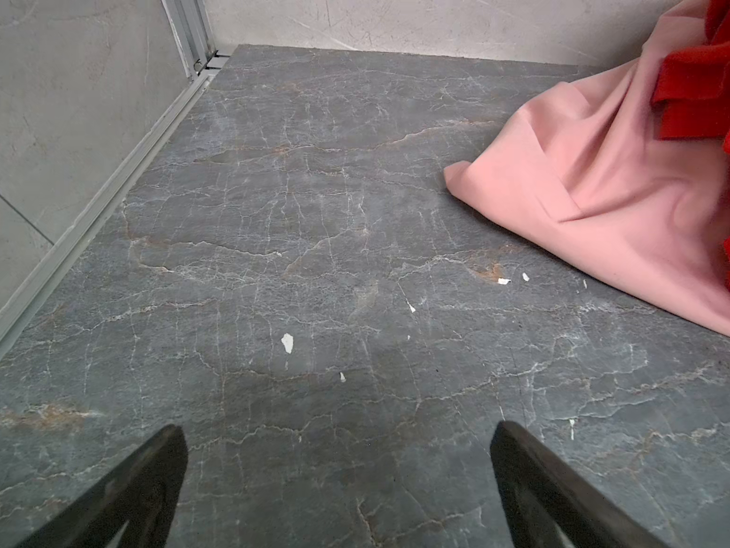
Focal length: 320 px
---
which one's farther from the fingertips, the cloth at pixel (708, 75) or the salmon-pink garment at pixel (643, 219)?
the cloth
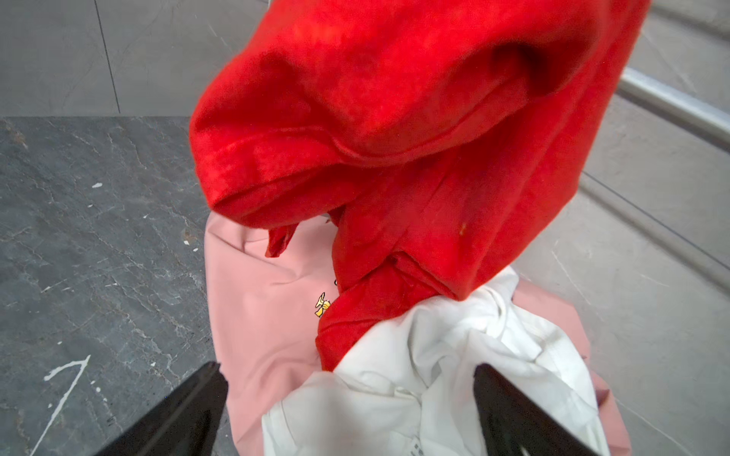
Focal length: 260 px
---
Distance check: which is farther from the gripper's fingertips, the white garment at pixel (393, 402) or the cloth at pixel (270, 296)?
the cloth
